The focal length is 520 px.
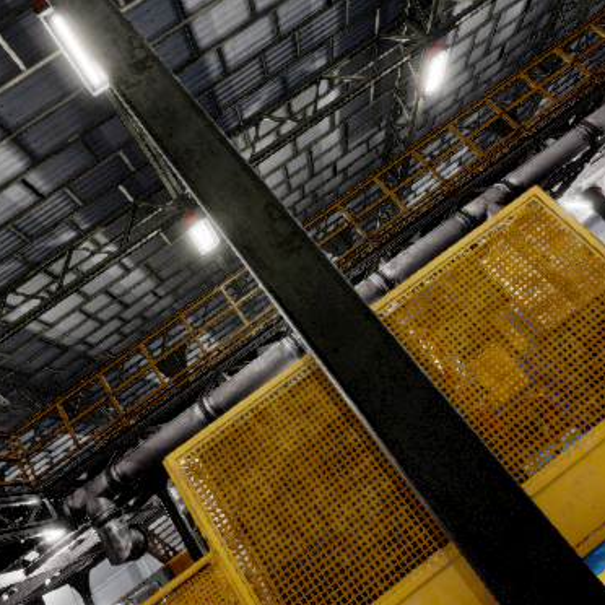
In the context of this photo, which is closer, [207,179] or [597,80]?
[207,179]

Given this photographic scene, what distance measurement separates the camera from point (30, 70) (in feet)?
26.0

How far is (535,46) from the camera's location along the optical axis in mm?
20585

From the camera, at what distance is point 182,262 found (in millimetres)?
16760

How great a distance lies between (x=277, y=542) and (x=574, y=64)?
1173 cm

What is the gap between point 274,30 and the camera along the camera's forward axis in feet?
35.7

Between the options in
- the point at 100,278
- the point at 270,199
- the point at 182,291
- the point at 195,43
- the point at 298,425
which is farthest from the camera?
the point at 182,291

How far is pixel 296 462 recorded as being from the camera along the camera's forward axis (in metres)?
4.28

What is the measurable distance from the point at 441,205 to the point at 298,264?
807 centimetres

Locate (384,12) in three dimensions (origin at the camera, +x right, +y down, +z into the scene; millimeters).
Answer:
(2032, -7387, 12855)

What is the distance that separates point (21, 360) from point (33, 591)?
6319 mm

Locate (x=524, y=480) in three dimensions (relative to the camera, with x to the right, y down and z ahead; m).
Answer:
(1.60, 1.28, 4.16)

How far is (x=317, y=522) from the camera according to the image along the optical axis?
4295 millimetres

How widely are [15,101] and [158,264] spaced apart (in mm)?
7898

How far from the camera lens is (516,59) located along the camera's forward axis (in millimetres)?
20488

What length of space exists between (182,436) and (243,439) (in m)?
5.21

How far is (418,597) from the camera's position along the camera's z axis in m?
3.98

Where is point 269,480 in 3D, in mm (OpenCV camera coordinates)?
(-302, 1437, 4403)

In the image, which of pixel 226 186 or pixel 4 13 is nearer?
pixel 226 186

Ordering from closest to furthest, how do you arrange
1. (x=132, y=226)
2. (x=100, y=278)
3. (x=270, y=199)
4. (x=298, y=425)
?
(x=270, y=199), (x=298, y=425), (x=132, y=226), (x=100, y=278)

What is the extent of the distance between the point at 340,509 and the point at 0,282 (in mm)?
10938

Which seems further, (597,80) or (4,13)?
(597,80)

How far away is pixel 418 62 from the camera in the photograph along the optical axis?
627 inches
